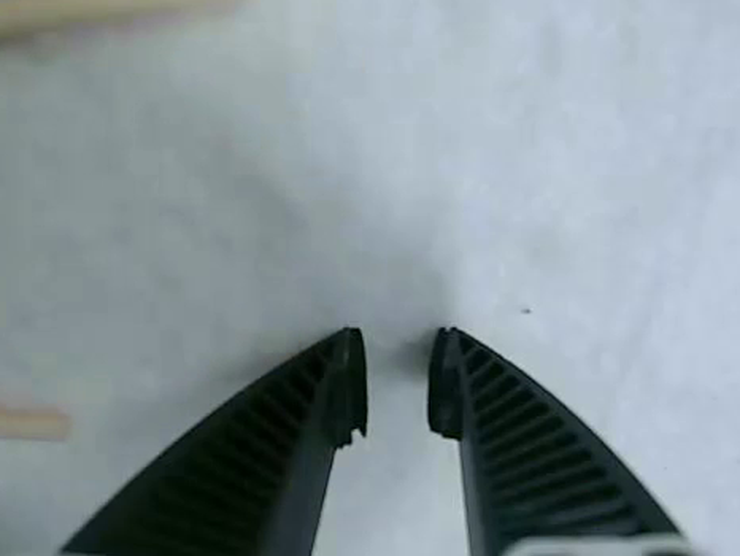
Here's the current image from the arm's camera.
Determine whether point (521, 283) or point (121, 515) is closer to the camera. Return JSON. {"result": "point (121, 515)"}
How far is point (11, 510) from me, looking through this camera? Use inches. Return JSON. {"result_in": 5.8}
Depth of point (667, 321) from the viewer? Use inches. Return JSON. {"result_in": 6.3}
